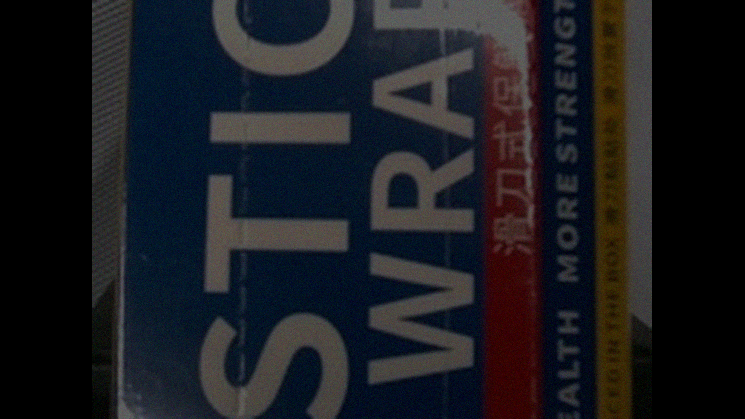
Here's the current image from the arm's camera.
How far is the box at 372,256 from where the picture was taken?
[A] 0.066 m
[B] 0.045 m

[A]

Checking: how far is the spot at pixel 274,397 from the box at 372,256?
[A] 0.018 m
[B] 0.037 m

[A]

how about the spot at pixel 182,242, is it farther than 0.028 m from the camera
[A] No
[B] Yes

[B]

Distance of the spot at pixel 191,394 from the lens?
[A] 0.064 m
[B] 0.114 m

[A]

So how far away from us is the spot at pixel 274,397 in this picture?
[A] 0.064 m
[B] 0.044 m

[A]

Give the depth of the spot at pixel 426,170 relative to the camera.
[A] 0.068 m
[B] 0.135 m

[A]

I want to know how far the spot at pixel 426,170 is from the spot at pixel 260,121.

0.019 m.

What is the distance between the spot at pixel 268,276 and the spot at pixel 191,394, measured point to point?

0.015 m.

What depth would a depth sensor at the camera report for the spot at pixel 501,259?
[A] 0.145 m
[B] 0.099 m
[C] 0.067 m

[C]

